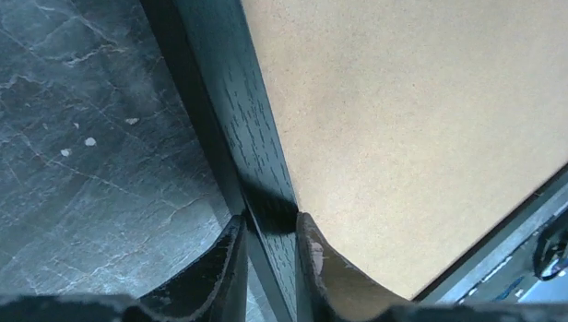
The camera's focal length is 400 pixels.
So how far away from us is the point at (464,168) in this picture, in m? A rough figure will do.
0.22 m
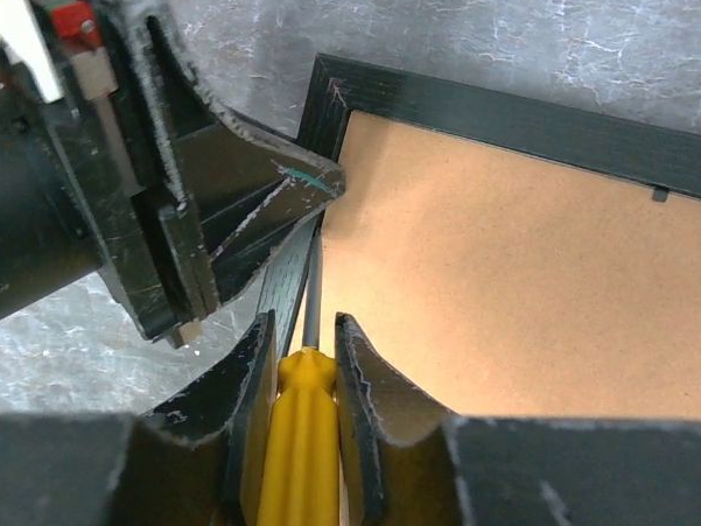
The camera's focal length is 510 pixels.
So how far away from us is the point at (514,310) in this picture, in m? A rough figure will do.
0.20 m
